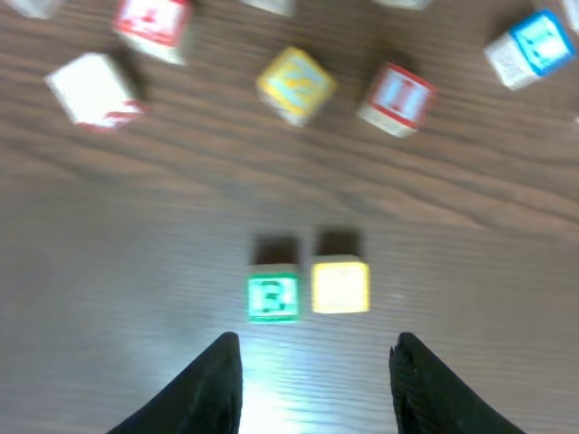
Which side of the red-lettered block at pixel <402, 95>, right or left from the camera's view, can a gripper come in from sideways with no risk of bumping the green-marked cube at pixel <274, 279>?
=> Right
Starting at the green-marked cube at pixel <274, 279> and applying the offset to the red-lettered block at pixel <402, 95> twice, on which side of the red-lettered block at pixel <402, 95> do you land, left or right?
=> Right
